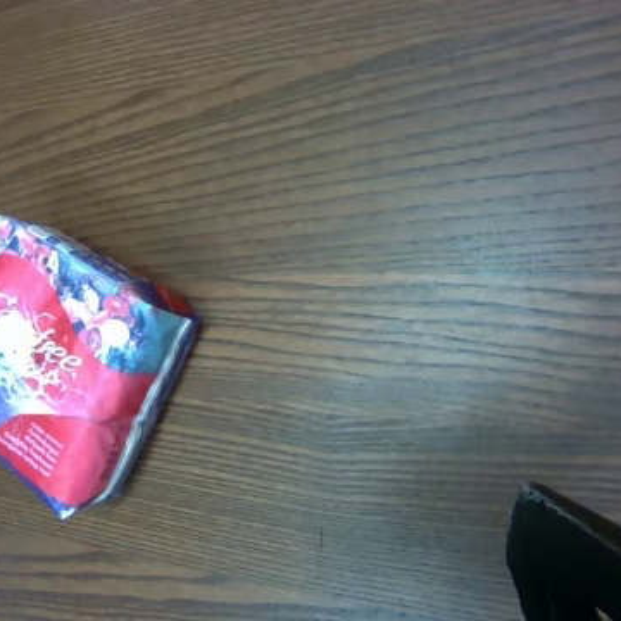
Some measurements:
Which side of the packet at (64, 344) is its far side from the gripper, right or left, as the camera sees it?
left
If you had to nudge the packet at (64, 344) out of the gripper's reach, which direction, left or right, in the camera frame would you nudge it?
left
